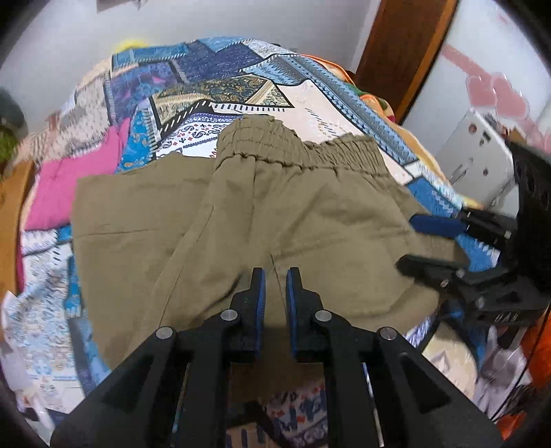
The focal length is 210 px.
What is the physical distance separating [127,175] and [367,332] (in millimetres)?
202

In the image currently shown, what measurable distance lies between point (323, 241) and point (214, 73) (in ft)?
1.567

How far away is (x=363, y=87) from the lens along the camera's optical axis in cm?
188.1

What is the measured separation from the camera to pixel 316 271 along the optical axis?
122mm

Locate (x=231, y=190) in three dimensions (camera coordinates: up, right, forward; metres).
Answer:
(0.020, -0.029, 0.135)

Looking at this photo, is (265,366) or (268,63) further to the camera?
(268,63)

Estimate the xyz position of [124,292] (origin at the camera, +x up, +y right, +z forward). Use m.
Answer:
(-0.042, -0.091, 0.097)

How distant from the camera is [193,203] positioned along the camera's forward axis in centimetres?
14.3

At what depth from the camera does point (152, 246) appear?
0.118m

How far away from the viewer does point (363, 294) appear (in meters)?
0.115

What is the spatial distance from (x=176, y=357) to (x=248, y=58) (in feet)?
1.985

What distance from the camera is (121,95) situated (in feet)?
1.151

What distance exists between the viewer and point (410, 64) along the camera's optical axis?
1.247m

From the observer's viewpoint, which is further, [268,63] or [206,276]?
[268,63]

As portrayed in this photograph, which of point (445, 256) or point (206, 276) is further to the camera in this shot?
point (445, 256)

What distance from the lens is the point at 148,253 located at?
0.115m

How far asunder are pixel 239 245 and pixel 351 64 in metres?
2.651
